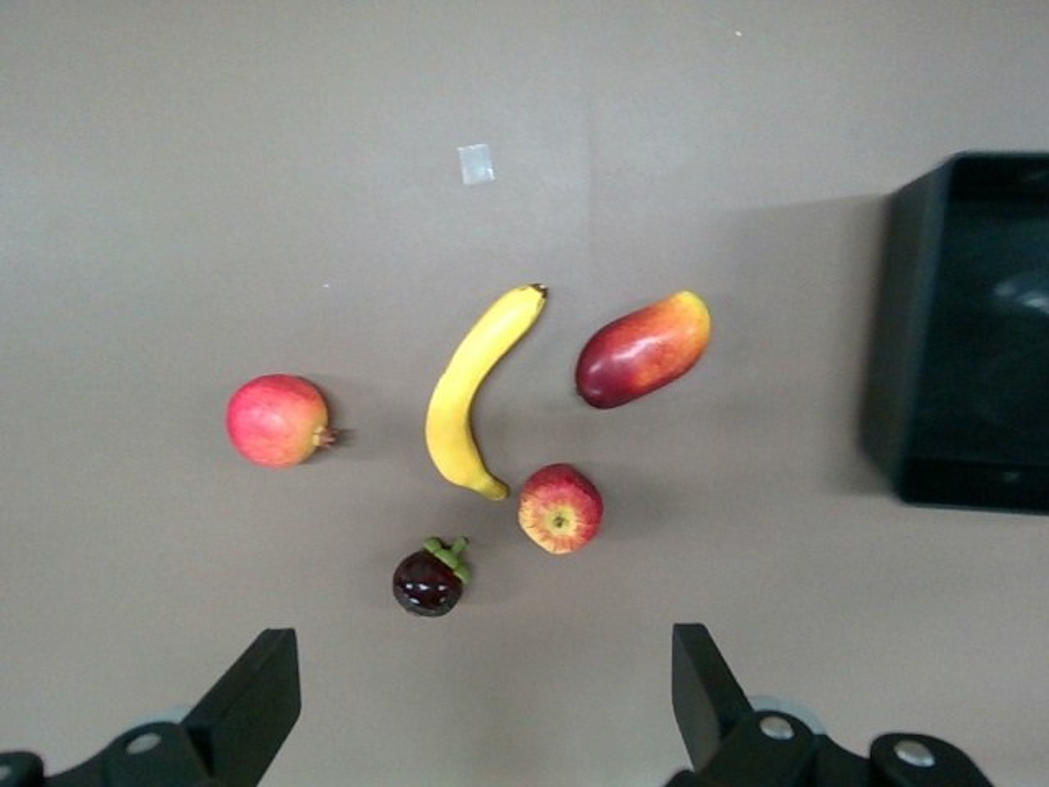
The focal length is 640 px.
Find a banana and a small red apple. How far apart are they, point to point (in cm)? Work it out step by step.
Banana: pixel (515, 310), depth ≈ 50.7 cm
Small red apple: pixel (559, 515), depth ≈ 51.3 cm
Difference in the image plane ≈ 16.8 cm
Depth difference = 51.3 − 50.7 = 0.6 cm
Total distance = √(difference in the image plane² + depth difference²) = √(16.8² + 0.6²) = 16.8 cm
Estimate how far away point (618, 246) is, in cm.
52.8
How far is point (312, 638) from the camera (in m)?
0.61
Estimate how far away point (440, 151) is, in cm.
51.8
